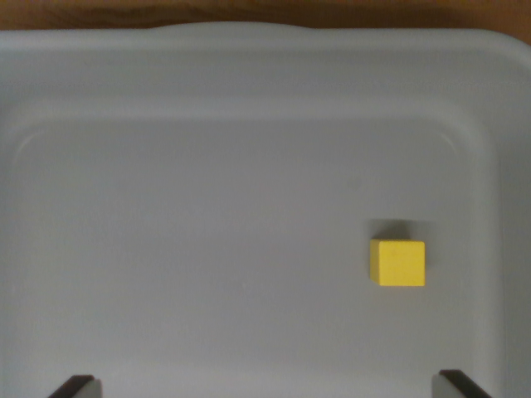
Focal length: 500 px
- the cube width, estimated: 2 inches
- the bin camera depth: 21 inches
